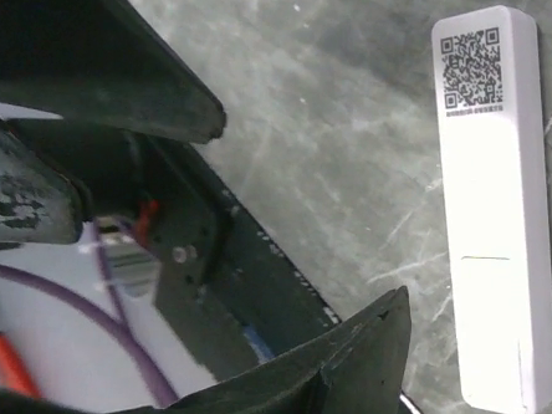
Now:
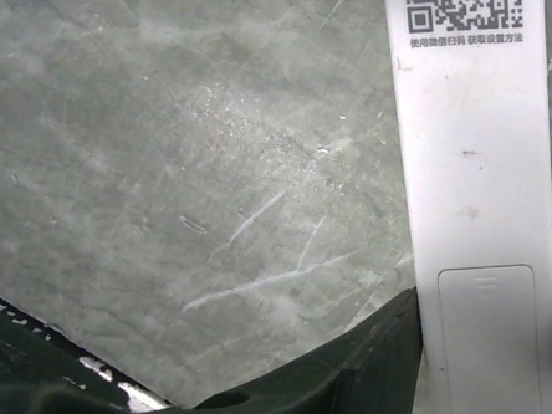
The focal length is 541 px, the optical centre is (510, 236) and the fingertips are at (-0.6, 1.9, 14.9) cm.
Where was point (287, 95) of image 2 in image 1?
[412, 153]
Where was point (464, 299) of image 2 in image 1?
[476, 278]
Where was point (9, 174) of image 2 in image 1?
[305, 204]
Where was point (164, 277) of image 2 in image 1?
[359, 263]
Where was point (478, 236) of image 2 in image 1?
[484, 237]
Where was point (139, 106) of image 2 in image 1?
[351, 165]
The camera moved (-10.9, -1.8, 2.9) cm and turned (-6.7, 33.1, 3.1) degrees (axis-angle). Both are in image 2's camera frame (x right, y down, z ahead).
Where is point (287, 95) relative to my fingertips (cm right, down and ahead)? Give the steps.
In image 1: (412, 153)
Lens distortion: small
With the camera's turn undone = (412, 153) rotated by (6.7, -33.1, -3.1) degrees = (-22, 60)
Shift in x = -22 - 287 = -309 px
Pixels from centre = -22 - 510 = -532 px
Depth = (focal length * move right - pixels from centre * move ahead) / shift = (541 * (-10.9) - (-532) * 2.9) / (-309) = (-5896.9 - (-1542.8)) / (-309) = -4354.1 / (-309) = 14.1 cm
Right of the camera = (x - centre x) * depth / focal length = (287 - 510) * 14.1 / 541 = -5.8 cm
Down from the camera = (y - centre y) * depth / focal length = (95 - 236) * 14.1 / 541 = -3.7 cm
From the fingertips = (right, down, depth) - fingertips = (-5.8, -3.7, 14.1) - (-0.6, 1.9, 14.9) = (-5.2, -5.6, -0.8) cm
Between the fingers? no
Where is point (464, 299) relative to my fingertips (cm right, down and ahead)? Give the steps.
In image 1: (476, 278)
Lens distortion: small
With the camera's turn undone = (476, 278) rotated by (6.7, -33.1, -3.1) degrees = (109, 227)
Shift in x = 109 - 464 = -355 px
Pixels from centre = 109 - 510 = -401 px
Depth = (focal length * move right - pixels from centre * move ahead) / shift = (541 * (-10.9) - (-401) * 2.9) / (-355) = (-5896.9 - (-1162.9)) / (-355) = -4734 / (-355) = 13.3 cm
Right of the camera = (x - centre x) * depth / focal length = (464 - 510) * 13.3 / 541 = -1.1 cm
Down from the camera = (y - centre y) * depth / focal length = (299 - 236) * 13.3 / 541 = 1.5 cm
From the fingertips = (right, down, depth) - fingertips = (-1.1, 1.5, 13.3) - (-0.6, 1.9, 14.9) = (-0.5, -0.4, -1.6) cm
Between the fingers? maybe
